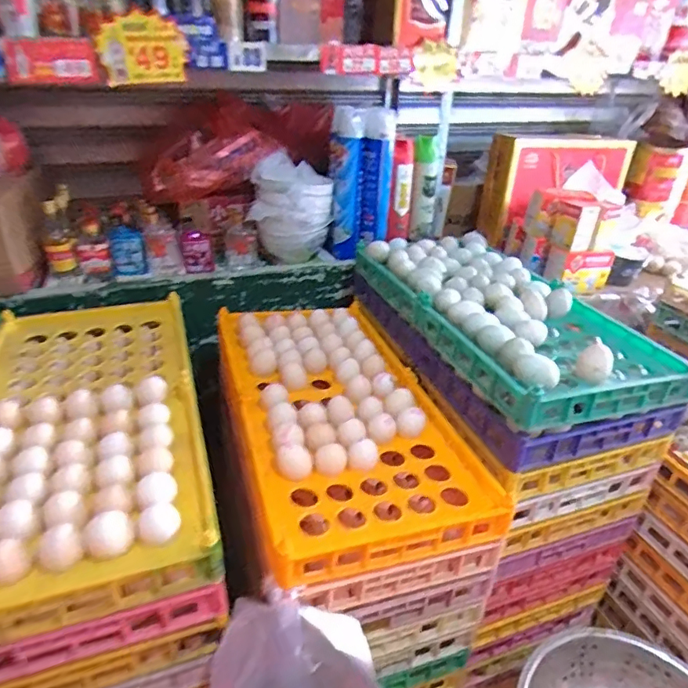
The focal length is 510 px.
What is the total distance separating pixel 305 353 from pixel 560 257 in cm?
64.0

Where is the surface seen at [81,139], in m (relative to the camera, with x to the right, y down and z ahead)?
(-0.645, -0.504, 1.251)

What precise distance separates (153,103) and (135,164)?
6.61 inches

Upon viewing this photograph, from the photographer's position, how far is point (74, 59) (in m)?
0.919

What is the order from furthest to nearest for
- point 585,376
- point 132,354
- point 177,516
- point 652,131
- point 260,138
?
point 652,131 > point 260,138 > point 132,354 > point 585,376 > point 177,516

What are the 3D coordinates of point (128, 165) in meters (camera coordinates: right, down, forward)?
(-0.567, -0.468, 1.335)

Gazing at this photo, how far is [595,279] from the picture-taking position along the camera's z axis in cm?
114.8

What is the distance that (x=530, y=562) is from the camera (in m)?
0.780

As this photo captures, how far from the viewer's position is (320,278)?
1119mm

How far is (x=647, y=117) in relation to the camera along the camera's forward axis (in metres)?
1.494

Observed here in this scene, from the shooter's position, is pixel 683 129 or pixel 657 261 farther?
pixel 683 129

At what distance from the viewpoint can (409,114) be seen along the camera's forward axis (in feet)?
4.629

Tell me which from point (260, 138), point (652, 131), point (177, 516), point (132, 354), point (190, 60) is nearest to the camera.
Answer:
point (177, 516)

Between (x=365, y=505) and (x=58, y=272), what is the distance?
0.833 meters

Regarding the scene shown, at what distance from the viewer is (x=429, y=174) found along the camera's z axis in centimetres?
120.0

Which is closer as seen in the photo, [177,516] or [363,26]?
[177,516]

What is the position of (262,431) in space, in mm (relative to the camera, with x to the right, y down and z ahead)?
(-117, 126, 733)

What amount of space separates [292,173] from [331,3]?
37.8cm

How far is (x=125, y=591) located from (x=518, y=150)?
48.74 inches

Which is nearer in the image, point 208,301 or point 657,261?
point 208,301

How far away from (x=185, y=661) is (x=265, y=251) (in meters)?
0.861

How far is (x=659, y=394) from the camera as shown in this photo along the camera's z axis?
2.235 feet

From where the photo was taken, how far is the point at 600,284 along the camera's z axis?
3.803ft
